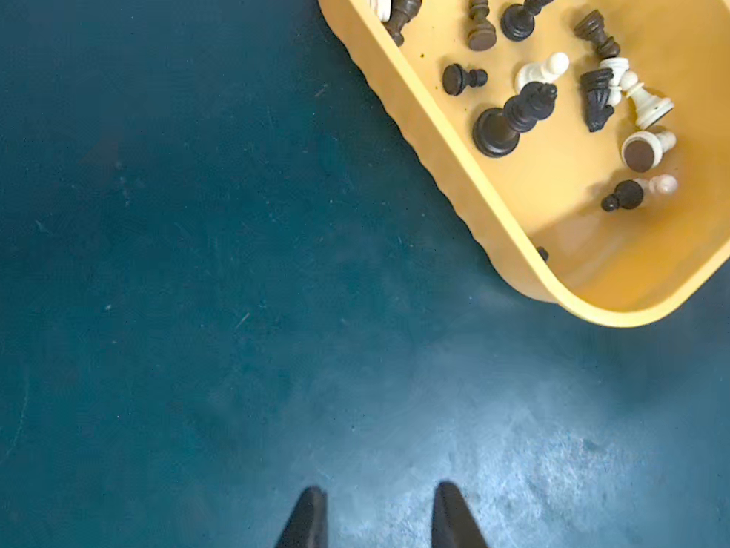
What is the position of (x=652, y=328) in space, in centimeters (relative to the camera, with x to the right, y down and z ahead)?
(16.4, 2.8, 28.2)

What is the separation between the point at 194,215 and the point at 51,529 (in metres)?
0.14

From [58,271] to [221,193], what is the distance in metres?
0.08

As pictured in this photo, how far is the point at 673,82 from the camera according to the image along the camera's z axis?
26.4 cm

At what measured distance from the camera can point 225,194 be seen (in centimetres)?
24.4

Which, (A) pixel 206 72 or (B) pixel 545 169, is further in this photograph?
(B) pixel 545 169

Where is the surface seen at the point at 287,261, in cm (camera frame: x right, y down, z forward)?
(-3.8, -0.7, 24.7)

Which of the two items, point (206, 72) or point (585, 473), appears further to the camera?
point (585, 473)

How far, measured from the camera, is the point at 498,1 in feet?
0.89

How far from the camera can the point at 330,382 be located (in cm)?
24.7

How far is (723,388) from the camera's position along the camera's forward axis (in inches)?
11.29

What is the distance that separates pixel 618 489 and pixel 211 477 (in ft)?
0.69

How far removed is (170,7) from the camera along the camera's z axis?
24.5 cm

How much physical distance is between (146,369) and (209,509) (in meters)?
0.07

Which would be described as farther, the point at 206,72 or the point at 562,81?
the point at 562,81

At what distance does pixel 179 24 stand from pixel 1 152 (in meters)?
0.10

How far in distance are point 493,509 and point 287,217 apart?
172 mm

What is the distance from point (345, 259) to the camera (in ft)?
0.83

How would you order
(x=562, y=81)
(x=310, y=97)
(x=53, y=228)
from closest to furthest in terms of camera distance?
(x=53, y=228)
(x=310, y=97)
(x=562, y=81)

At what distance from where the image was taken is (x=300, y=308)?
247 mm

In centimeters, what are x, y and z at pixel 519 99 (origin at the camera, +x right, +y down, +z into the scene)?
(7.0, -7.4, 21.9)

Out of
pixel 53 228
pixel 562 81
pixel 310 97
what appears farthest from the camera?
pixel 562 81

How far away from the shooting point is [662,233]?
0.835 ft
